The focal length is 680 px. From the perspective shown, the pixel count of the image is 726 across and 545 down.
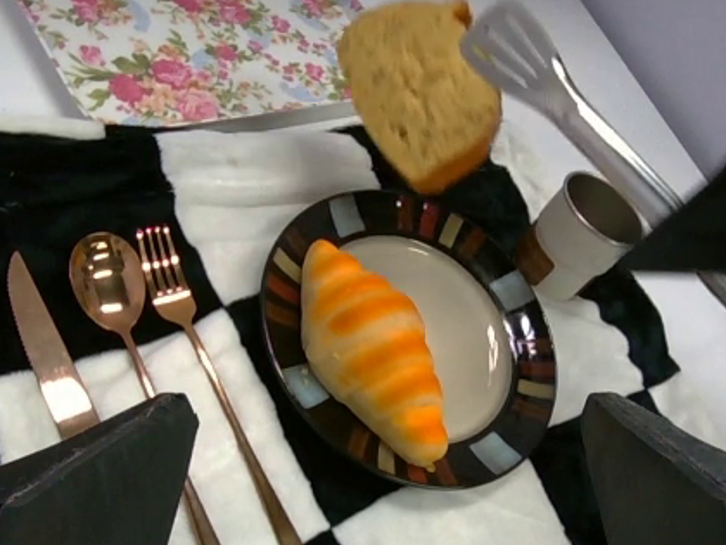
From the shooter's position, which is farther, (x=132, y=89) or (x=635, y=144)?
(x=635, y=144)

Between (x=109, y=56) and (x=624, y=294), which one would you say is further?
(x=624, y=294)

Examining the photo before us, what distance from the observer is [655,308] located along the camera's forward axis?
0.574m

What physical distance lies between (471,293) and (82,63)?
12.40 inches

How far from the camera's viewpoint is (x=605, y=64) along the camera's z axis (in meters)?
0.842

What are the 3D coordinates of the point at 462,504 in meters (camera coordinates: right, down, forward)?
(0.063, 0.147, 0.414)

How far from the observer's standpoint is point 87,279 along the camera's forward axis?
379mm

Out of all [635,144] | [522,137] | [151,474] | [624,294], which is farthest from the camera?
[635,144]

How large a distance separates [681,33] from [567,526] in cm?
65.2

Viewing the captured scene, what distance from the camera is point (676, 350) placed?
0.605 meters

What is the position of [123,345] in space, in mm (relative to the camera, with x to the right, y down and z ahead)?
(-132, 41, 382)

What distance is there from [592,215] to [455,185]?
113mm

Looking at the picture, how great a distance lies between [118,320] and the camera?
38.3 centimetres

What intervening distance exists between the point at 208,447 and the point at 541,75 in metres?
0.276

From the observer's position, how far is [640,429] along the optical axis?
0.109m

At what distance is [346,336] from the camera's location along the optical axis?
39.1cm

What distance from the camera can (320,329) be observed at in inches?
15.64

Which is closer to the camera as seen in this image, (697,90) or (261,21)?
(261,21)

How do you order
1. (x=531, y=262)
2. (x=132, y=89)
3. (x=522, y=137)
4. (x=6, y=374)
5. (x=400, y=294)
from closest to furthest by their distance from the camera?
(x=6, y=374) → (x=400, y=294) → (x=132, y=89) → (x=531, y=262) → (x=522, y=137)

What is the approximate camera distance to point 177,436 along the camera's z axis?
13.8 centimetres

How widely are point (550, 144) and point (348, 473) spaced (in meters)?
0.431

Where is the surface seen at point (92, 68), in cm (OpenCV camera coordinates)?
(-18.5, -13.9, 48.9)

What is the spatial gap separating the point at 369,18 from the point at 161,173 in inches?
6.51
